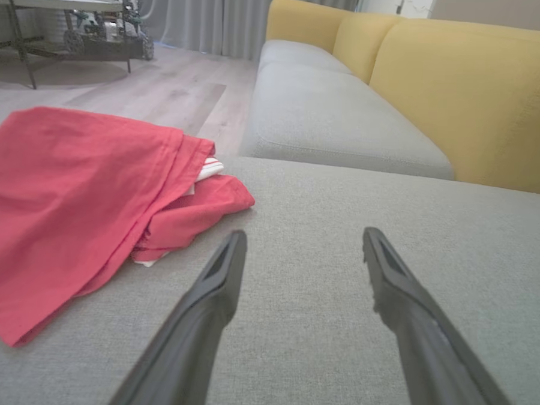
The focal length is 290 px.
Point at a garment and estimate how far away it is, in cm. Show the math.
Pixel: (77, 176)
Edges: (17, 111), (114, 273)
Apparent span = √((114 - 17)² + (273 - 111)²) = 189 px
Real span ≈ 15.2 cm
Distance = focal length × real span / apparent span = 290 × 15.2 / 189 = 23.3 cm
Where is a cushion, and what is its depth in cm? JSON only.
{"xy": [323, 122], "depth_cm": 75.1}
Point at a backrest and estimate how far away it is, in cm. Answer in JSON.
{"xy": [515, 95], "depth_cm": 64.0}
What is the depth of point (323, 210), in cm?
38.6
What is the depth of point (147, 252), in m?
0.269
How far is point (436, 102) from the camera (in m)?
0.908
